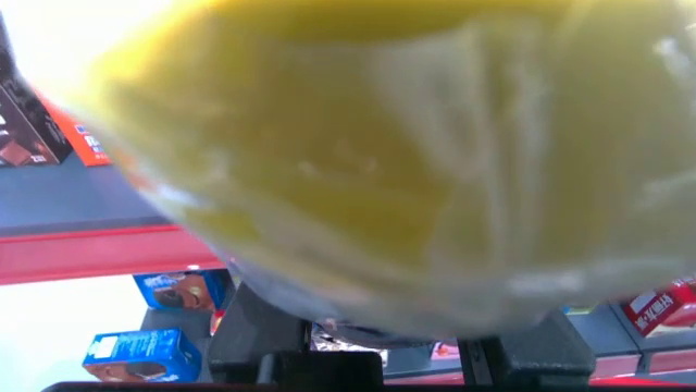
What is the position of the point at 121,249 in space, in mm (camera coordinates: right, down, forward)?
(-193, 42, 302)

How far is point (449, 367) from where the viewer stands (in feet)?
1.734

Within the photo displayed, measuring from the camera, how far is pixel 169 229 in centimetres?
29.3

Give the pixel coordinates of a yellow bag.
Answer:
[370, 152]

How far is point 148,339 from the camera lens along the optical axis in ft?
1.660

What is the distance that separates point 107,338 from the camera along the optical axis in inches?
20.17

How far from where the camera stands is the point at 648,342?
57.6 centimetres

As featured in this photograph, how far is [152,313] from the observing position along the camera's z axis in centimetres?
61.8

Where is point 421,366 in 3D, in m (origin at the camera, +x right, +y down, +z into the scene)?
(0.111, 0.247, 0.530)

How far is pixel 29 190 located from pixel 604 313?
81.7cm

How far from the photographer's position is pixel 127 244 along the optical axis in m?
0.301

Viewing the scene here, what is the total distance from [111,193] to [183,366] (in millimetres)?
316

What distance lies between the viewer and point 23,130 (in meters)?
0.299

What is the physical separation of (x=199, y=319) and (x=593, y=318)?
2.216 feet

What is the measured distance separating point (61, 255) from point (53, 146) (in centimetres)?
10.0
